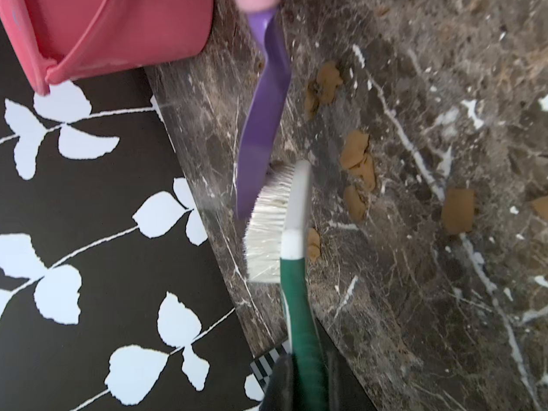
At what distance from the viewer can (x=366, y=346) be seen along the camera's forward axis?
1.056 feet

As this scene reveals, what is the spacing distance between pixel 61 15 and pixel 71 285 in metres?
0.422

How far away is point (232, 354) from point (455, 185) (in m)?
0.603

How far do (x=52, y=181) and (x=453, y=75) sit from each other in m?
0.597

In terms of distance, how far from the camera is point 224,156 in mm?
439

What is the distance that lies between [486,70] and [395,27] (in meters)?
0.065

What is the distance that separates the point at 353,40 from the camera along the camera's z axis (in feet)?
0.703

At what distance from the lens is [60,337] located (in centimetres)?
51.2

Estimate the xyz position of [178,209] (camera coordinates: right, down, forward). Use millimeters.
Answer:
(-192, 7, 630)

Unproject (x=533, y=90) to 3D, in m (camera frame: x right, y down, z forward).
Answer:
(0.137, -0.057, 0.140)

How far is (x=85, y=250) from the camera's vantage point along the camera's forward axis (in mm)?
542

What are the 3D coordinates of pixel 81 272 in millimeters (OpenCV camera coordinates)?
(-323, 106, 536)

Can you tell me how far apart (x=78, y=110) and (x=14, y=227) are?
0.205 m

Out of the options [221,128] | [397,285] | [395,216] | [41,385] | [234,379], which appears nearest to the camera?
[395,216]

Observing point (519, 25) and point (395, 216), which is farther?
point (395, 216)

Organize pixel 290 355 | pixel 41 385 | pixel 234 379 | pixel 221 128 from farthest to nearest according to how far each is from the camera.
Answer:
pixel 234 379, pixel 41 385, pixel 221 128, pixel 290 355

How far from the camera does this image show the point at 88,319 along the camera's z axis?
534mm

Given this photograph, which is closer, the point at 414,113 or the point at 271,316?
the point at 414,113

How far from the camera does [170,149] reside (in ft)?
2.083

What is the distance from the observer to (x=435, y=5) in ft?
0.538

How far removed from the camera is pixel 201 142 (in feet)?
1.602

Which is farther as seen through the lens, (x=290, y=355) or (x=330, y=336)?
(x=330, y=336)

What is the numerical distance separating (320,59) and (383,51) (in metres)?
0.060
